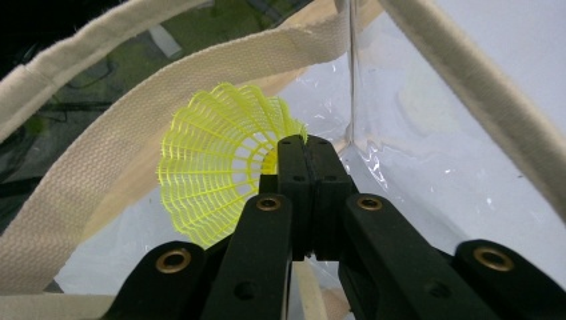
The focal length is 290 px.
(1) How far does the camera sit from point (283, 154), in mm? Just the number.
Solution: 109
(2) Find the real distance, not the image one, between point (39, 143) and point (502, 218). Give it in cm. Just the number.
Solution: 153.0
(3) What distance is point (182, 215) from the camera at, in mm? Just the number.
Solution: 157
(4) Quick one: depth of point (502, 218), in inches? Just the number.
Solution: 9.1
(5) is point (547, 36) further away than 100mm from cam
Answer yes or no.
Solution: yes
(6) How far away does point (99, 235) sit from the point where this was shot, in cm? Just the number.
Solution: 27.0
